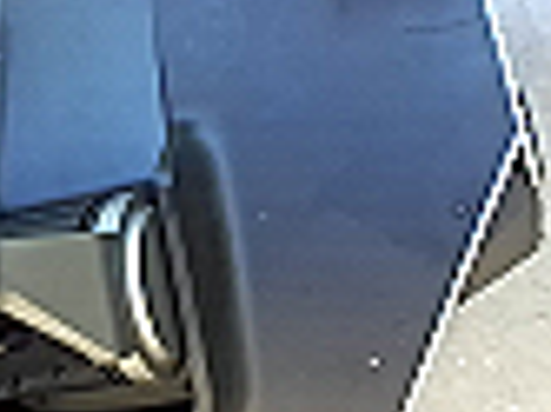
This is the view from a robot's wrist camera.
Relative to the camera, the spot at (182, 302) sits at a depth of 40 cm.
Comparing the spot at (36, 96) with the spot at (255, 322), the object at greater depth is the spot at (36, 96).
The depth of the spot at (169, 169) is 42 cm.
The spot at (215, 162) is at a depth of 41 cm.
Along the camera's viewing axis, the spot at (169, 309) is 39 cm out.
Seen from the camera, the spot at (421, 328) lies at a depth of 39 cm.
The spot at (215, 162) and the spot at (169, 169) are 3 cm apart.
